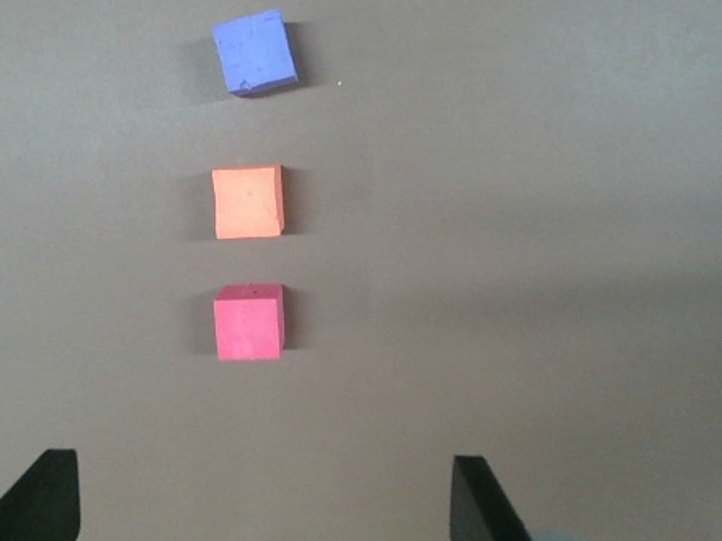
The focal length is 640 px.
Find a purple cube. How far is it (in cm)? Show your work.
Pixel: (252, 41)
Edges: (245, 16), (265, 90)
Size in pixels = √((265 - 245)² + (90 - 16)²) = 77 px
Actual size ≈ 6.5 cm
Depth = focal length × actual size / size in pixels = 640 × 6.5 / 77 = 54.0 cm
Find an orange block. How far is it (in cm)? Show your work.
Pixel: (247, 192)
Edges: (246, 166), (250, 235)
Size in pixels = √((250 - 246)² + (235 - 166)²) = 69 px
Actual size ≈ 6.2 cm
Depth = focal length × actual size / size in pixels = 640 × 6.2 / 69 = 57.5 cm
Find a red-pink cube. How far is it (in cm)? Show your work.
Pixel: (247, 311)
Edges: (216, 322), (283, 322)
Size in pixels = 283 - 216 = 67 px
Actual size ≈ 6.3 cm
Depth = focal length × actual size / size in pixels = 640 × 6.3 / 67 = 60.2 cm
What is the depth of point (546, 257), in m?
0.631
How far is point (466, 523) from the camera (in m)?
0.139
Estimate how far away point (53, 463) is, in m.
0.138
